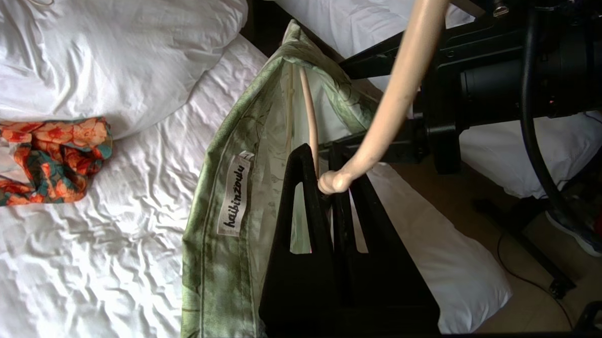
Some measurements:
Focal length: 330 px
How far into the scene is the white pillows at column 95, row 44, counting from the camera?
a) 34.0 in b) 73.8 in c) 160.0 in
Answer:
a
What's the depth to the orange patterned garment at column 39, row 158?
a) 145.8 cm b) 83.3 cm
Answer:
b
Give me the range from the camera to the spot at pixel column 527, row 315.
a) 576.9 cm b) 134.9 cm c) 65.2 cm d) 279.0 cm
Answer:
b
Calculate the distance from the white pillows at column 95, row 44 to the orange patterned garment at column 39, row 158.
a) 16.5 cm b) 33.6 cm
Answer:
b
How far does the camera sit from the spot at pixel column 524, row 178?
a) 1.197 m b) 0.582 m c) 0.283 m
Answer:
a
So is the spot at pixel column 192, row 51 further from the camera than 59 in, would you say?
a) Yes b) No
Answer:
b
